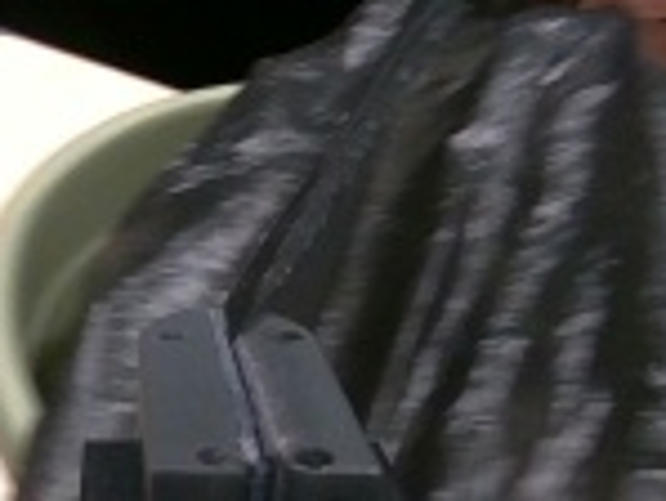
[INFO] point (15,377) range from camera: 176 mm
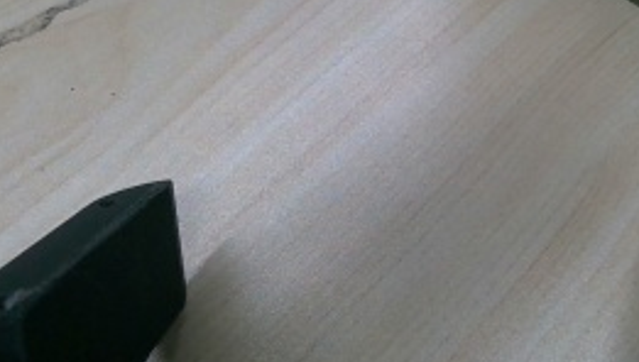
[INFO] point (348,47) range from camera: 124 mm
